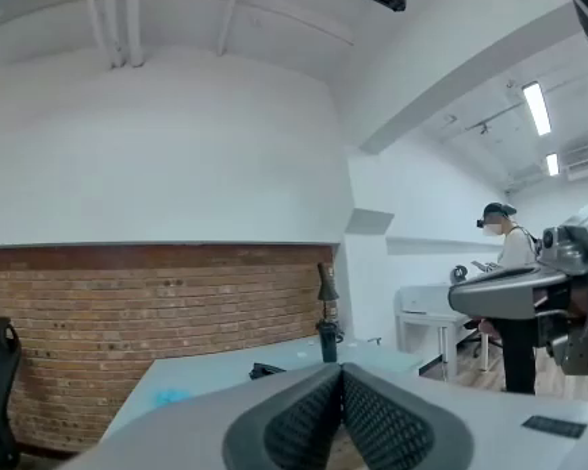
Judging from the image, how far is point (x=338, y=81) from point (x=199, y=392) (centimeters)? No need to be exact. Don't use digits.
two hundred forty-four centimetres

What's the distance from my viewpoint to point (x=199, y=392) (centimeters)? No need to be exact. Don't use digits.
sixty-four centimetres

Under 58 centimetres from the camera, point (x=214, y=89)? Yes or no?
no

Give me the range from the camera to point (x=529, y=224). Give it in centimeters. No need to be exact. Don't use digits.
three hundred fifteen centimetres

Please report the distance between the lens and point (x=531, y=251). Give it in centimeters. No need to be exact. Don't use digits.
seventy-five centimetres

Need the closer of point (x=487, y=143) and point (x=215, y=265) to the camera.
point (x=215, y=265)

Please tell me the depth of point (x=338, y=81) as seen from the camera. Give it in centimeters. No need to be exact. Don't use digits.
one hundred seventy-three centimetres

